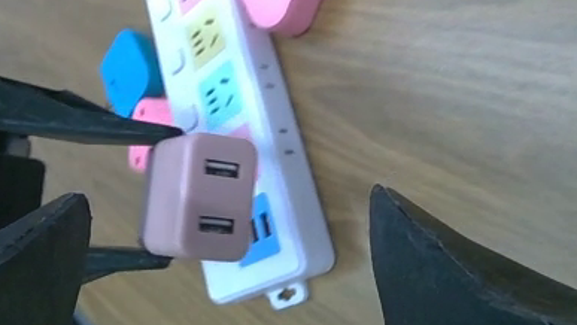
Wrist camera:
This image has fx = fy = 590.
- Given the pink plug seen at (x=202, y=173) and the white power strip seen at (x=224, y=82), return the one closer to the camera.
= pink plug
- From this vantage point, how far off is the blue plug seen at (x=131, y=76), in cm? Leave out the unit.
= 45.2
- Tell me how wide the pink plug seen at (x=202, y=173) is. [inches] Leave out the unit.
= 1.4
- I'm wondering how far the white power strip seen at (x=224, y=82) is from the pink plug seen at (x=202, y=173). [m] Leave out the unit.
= 0.173
